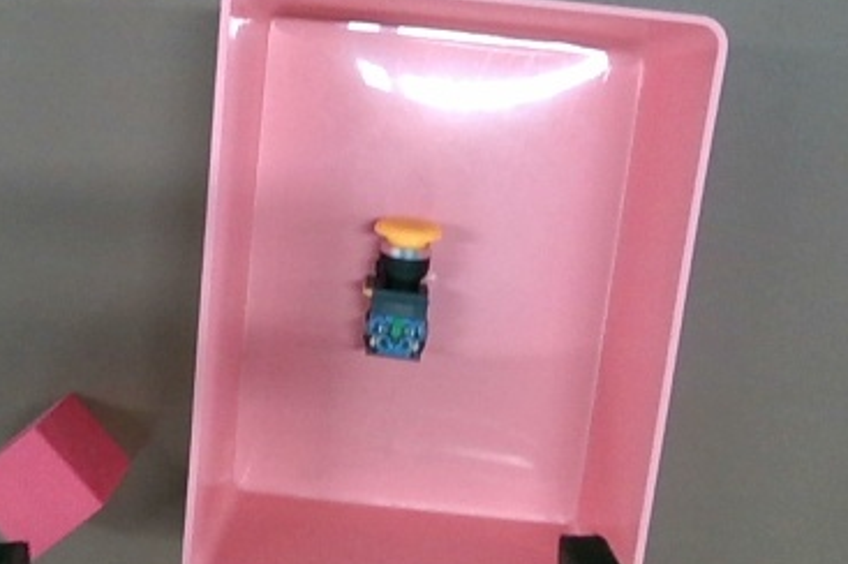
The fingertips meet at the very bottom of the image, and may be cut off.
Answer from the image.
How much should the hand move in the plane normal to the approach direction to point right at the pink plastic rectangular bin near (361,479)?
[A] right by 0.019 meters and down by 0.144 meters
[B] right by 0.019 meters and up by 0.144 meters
A
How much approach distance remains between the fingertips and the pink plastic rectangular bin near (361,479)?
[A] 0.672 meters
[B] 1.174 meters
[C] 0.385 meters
C
